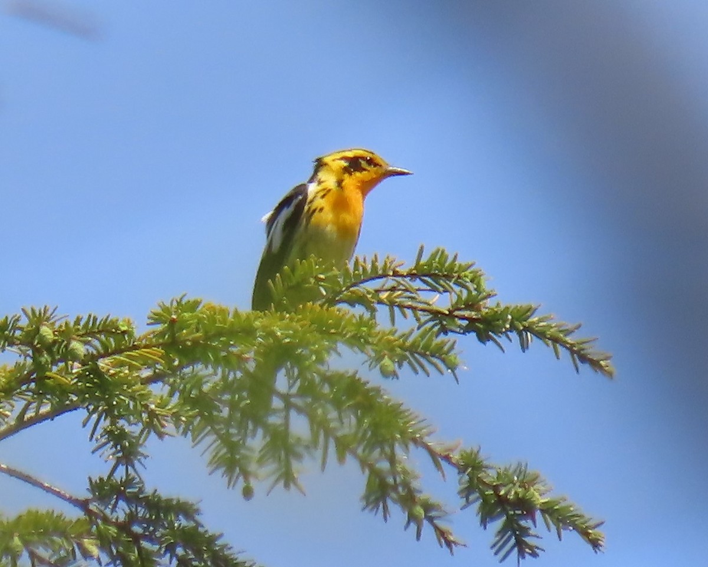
> Depth of point (323, 248) from the viewer?
A) 24.4 cm
B) 13.2 cm
C) 7.1 cm
D) 45.2 cm
D)
> If I'm looking through this camera, how far away is the blackburnian warbler?
A) 45.5 cm
B) 24.1 cm
A)
> farther from camera: point (335, 162) than point (282, 345)?
A) No
B) Yes
B)
> Can you tell how far point (304, 236) is from the camera?
A) 11.4 cm
B) 90.4 cm
C) 45.4 cm
D) 22.8 cm
C)
> What's the 3D distance the blackburnian warbler at (320, 215) to point (323, 248), in cm?
1.2 cm
> Roughly how far is point (282, 345) from point (335, 162) in the actual scene?
A) 23.4 cm
B) 12.1 cm
A)
